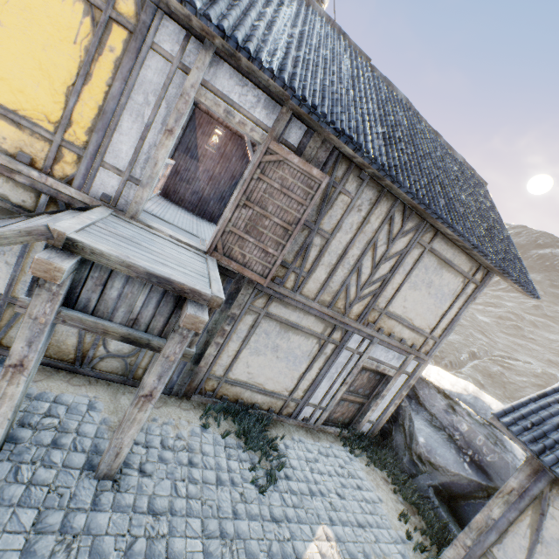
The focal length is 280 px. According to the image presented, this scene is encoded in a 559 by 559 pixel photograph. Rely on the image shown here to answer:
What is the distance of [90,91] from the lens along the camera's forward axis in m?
3.84

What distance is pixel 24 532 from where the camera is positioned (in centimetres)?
301

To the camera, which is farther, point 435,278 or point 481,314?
point 481,314

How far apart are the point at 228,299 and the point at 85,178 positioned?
9.67 ft

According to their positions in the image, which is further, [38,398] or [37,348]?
[38,398]

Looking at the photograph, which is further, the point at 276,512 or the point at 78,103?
the point at 276,512

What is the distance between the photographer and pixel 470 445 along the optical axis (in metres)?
7.31

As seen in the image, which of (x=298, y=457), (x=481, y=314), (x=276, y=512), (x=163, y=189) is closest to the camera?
(x=276, y=512)

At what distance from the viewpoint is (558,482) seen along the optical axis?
15.1 ft

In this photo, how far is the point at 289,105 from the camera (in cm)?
427

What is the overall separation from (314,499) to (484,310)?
2634 inches

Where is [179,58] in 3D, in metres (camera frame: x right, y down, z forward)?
(-1.41, -3.13, 3.95)

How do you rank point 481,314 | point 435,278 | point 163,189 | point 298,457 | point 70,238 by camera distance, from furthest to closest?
point 481,314
point 163,189
point 435,278
point 298,457
point 70,238

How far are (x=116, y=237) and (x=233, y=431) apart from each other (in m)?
4.54

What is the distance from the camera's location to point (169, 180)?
9.16m

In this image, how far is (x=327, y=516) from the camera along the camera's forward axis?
5.20 m

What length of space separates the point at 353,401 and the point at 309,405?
136cm

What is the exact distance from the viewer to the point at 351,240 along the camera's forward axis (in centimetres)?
575

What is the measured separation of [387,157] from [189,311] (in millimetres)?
4431

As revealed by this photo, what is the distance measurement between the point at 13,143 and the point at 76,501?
4752mm

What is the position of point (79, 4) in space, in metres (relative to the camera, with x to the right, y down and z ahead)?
(-2.53, -3.46, 3.52)

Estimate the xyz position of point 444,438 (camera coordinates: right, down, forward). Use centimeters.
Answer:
(452, 435, 767)

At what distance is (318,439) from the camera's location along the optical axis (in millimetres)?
7094
